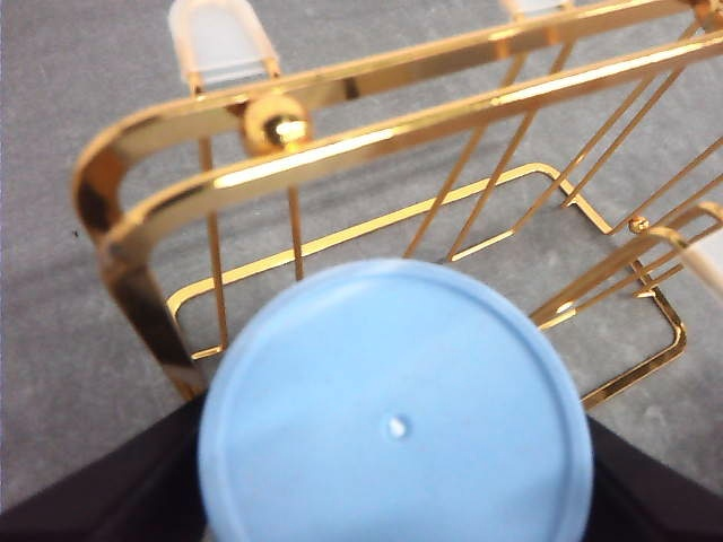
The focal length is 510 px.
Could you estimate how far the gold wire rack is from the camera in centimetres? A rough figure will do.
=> 8 cm
